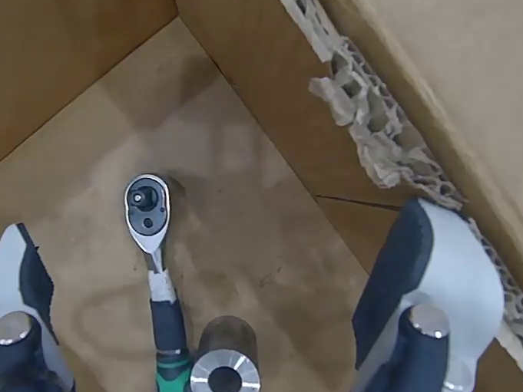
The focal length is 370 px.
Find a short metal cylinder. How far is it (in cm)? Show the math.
Pixel: (224, 380)
Edge pixels: (193, 365), (257, 365)
Size in pixels = 257 - 193 = 64 px
True size ≈ 3.5 cm
Depth = focal length * true size / size in pixels = 370 * 3.5 / 64 = 20.2 cm
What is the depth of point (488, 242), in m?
0.091
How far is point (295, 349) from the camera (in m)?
0.246
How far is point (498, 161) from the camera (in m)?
0.085
